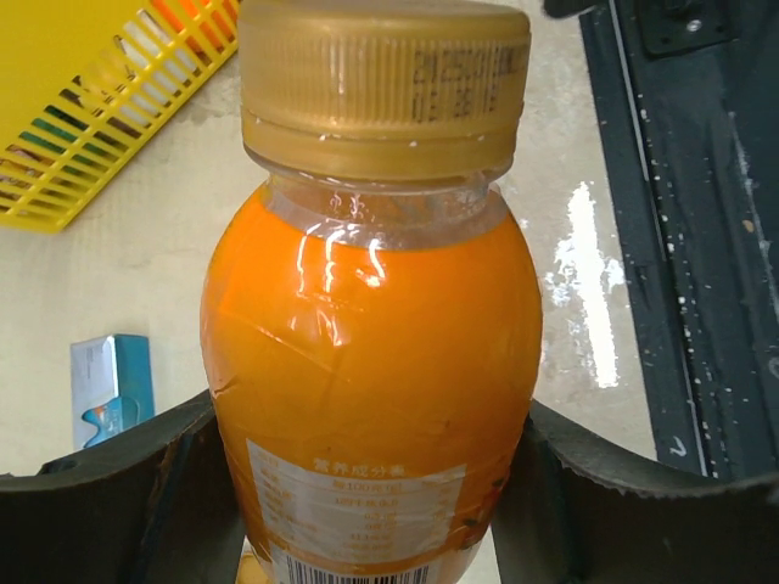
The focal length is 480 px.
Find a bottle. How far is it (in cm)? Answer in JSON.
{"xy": [371, 365], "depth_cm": 6.6}
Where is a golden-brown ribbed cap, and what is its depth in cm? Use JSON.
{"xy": [384, 85], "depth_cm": 5.4}
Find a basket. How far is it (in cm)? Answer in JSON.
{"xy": [110, 122], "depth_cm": 42.8}
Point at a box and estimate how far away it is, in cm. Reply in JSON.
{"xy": [112, 387], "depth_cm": 40.1}
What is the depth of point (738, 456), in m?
0.332
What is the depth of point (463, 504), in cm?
8.4
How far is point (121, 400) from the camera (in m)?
0.401
